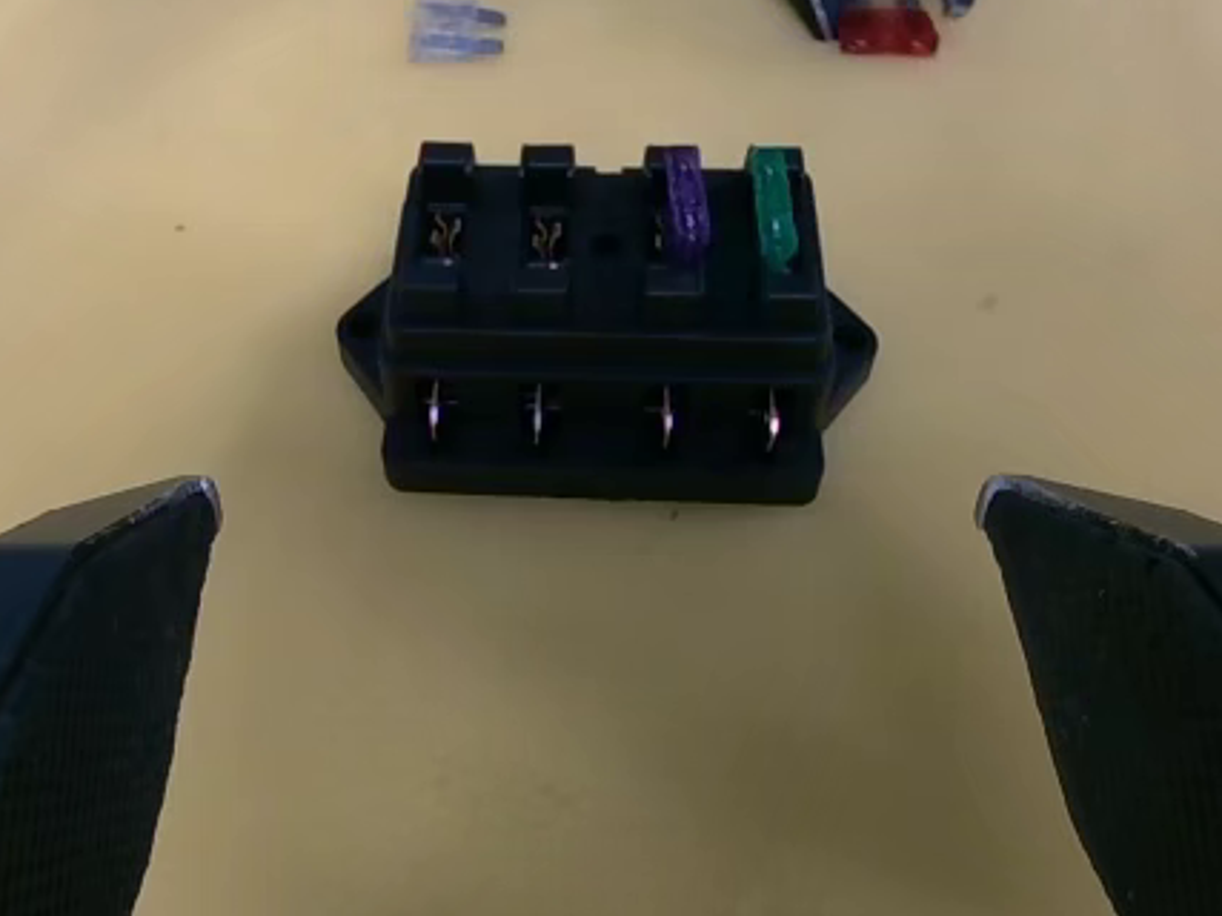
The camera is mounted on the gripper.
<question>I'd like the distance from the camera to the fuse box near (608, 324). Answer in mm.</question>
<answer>around 155 mm</answer>
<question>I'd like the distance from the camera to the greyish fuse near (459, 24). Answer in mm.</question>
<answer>around 237 mm</answer>
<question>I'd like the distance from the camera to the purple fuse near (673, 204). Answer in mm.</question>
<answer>around 158 mm</answer>
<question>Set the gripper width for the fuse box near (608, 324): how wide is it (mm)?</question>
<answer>around 49 mm</answer>
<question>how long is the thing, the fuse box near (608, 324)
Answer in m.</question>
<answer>around 0.085 m</answer>
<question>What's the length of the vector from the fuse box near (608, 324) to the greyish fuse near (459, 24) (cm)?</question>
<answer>around 11.0 cm</answer>
